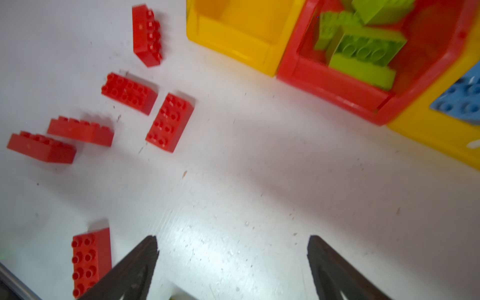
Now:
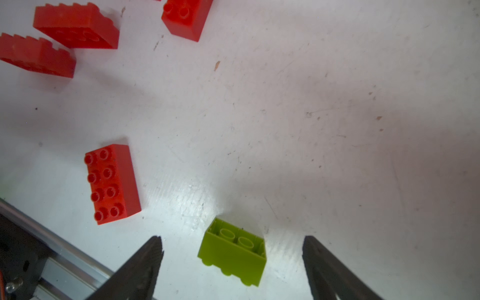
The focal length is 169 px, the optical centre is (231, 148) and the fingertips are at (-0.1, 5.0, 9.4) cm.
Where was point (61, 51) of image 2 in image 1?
[66, 146]
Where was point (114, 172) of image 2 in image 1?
[94, 255]
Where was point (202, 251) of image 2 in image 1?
out of view
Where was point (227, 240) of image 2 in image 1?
out of view
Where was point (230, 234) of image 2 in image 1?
out of view
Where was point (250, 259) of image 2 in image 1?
out of view
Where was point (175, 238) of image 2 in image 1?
out of view
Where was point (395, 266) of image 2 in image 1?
out of view
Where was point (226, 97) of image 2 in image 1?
[188, 200]
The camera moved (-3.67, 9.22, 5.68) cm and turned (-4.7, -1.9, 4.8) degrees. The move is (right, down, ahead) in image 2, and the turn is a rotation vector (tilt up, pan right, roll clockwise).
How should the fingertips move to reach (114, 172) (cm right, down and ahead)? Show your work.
Same point in image 1: (94, 255)
Lens distortion: small, but non-square pixels can throw off triangulation
Estimated depth ~ 15.2 cm
Right of the camera = (x - centre x) * depth / focal length = (114 - 231) * 15.2 / 169 = -10.5 cm
Down from the camera = (y - centre y) * depth / focal length = (172 - 148) * 15.2 / 169 = 2.2 cm
Offset = (right, down, depth) - fingertips = (-10.5, 2.2, 15.2) - (-0.1, 5.0, 9.4) = (-10.4, -2.8, 5.8) cm
Between the fingers? no
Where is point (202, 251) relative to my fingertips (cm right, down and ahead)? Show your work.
Same point in image 1: out of view, so can't triangulate
Estimated depth ~ 12.4 cm
Right of the camera ~ -2.1 cm
Down from the camera ~ 7.1 cm
Offset = (right, down, depth) - fingertips = (-2.1, 7.1, 12.4) - (-0.1, 5.0, 9.4) = (-2.0, 2.1, 3.0) cm
Between the fingers? no
